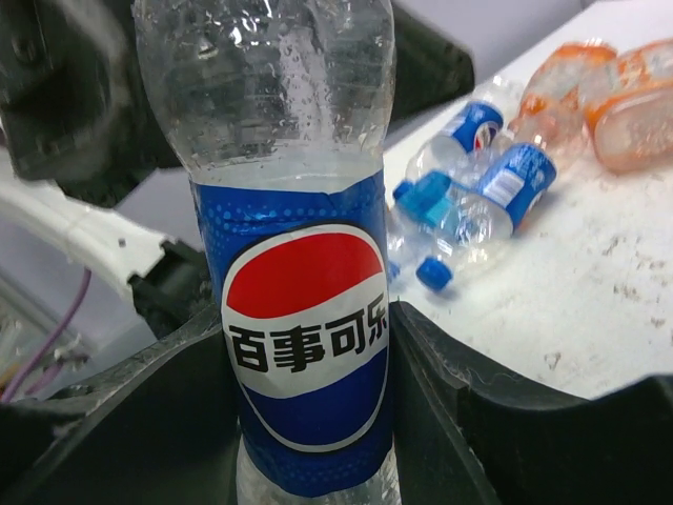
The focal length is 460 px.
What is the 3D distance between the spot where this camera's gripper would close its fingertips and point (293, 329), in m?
0.054

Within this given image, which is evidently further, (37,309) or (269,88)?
(37,309)

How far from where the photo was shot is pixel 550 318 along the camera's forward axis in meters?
0.361

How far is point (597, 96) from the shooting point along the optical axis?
17.41 inches

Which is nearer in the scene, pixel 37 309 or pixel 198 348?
pixel 198 348

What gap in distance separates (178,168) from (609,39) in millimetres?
718

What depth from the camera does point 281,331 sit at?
9.6 centimetres

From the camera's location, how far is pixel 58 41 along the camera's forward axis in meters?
0.142

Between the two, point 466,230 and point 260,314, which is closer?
point 260,314

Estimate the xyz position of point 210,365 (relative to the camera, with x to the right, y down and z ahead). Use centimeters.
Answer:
(-2.4, 2.2, 8.7)

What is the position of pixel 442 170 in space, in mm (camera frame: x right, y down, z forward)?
(121, -94, 527)

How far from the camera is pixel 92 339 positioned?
71.8 cm

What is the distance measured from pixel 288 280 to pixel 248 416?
3.1 centimetres

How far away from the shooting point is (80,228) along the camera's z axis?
41.5 centimetres

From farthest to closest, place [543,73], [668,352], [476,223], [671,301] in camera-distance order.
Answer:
[543,73] → [476,223] → [671,301] → [668,352]

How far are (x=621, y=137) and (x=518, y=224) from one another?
0.116m

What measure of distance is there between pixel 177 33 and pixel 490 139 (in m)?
0.547

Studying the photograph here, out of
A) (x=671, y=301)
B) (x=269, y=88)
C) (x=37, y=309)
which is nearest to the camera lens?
(x=269, y=88)

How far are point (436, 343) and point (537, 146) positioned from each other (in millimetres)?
457

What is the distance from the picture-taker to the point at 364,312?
102 mm

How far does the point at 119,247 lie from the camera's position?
1.371 feet

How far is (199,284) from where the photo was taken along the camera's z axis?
42.3cm

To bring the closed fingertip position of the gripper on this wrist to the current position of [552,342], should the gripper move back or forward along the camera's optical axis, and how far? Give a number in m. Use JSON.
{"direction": "forward", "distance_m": 0.195}

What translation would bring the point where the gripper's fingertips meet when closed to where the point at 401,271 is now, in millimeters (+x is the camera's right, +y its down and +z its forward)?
(77, 3, 347)

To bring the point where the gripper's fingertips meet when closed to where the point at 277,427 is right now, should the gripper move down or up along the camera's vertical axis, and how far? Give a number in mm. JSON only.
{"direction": "down", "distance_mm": 21}

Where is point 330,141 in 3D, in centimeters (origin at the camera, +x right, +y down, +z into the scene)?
(-0.1, -2.3, 9.4)

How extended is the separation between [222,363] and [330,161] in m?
0.046
